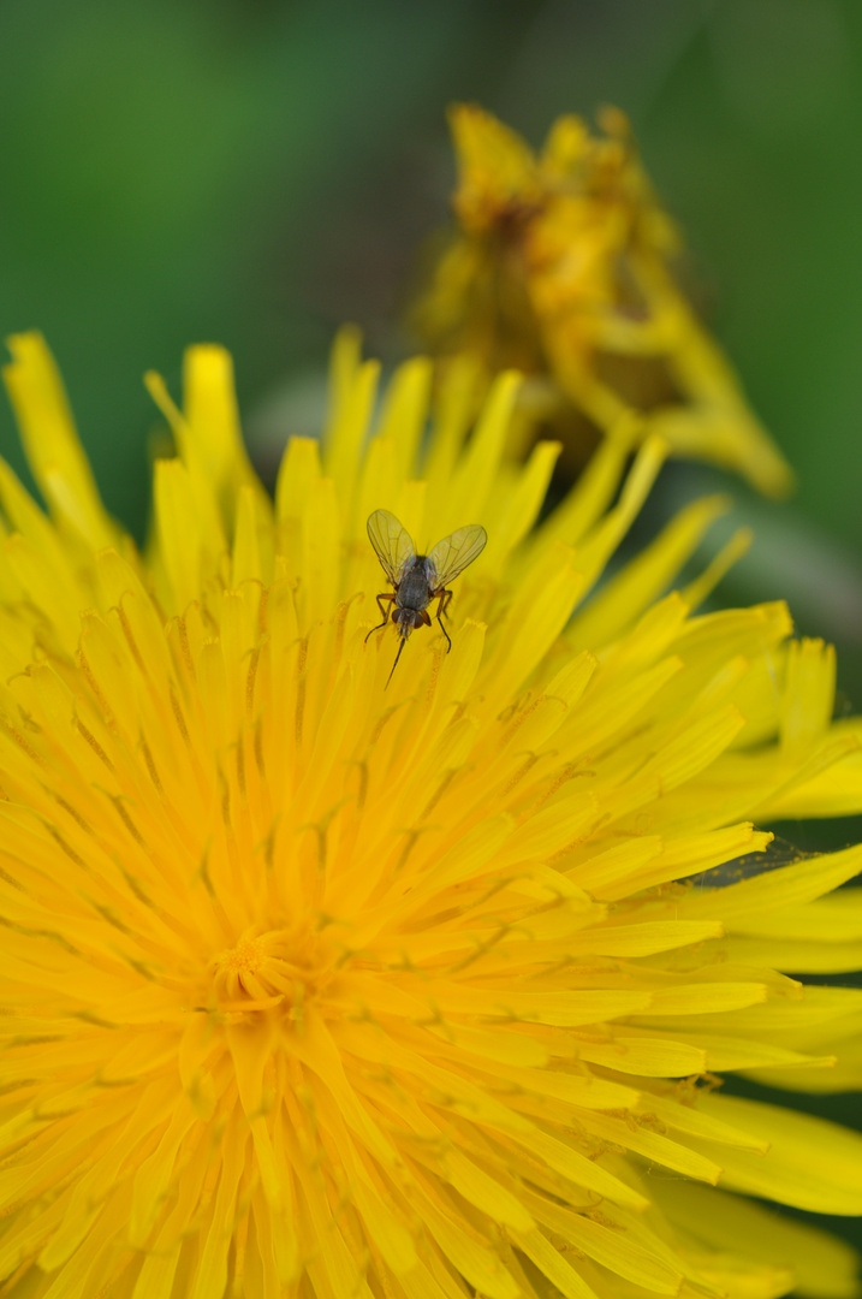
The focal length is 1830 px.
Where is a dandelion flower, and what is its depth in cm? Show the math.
Pixel: (586, 291)
Edges: (453, 108), (768, 493)
Size in the image = √((768 − 453)² + (493 − 108)²) = 497 px
Real size ≈ 2.0 cm
Depth = focal length × real size / size in the image = 1830 × 2.0 / 497 = 7.4 cm
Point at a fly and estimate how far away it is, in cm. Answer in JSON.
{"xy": [418, 573], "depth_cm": 5.6}
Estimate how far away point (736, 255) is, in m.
0.084
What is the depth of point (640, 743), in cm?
5.8
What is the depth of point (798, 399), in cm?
8.2
